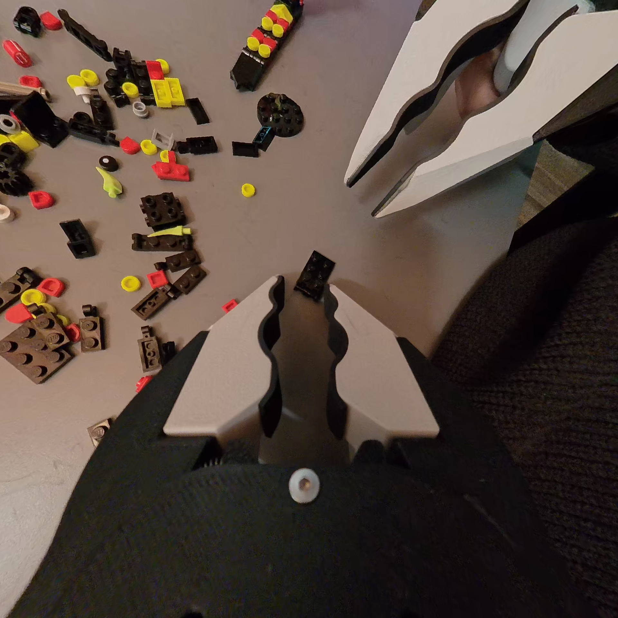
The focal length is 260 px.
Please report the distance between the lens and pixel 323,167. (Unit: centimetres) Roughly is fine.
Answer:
18 cm
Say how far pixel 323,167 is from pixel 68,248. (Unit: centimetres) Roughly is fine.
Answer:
16 cm
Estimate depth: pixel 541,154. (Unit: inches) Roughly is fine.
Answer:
60 in
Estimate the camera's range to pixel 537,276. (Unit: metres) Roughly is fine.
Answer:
0.18 m
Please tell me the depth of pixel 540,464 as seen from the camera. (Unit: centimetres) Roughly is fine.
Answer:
11 cm
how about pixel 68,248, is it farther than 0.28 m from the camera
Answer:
no
